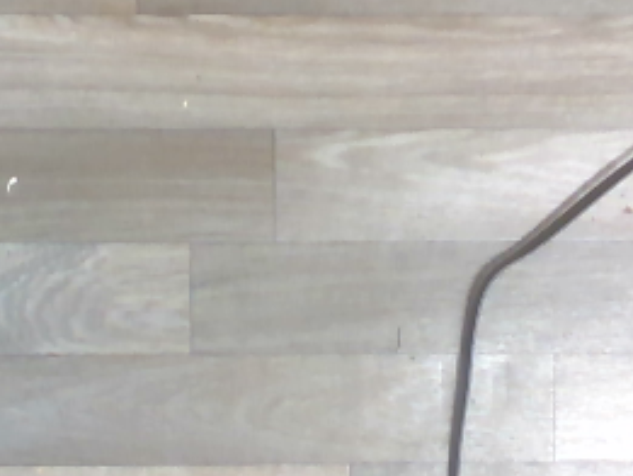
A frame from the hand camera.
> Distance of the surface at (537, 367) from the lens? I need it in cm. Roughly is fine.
About 90 cm from the camera.
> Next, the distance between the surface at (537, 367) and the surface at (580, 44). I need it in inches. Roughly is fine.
About 8 in, straight-line.
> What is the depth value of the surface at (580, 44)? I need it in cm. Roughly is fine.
Maybe 90 cm.
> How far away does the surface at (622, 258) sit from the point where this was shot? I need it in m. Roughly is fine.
About 0.90 m from the camera.
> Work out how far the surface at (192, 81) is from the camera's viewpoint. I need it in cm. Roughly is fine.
Looks like 88 cm.
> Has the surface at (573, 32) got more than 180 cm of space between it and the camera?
No
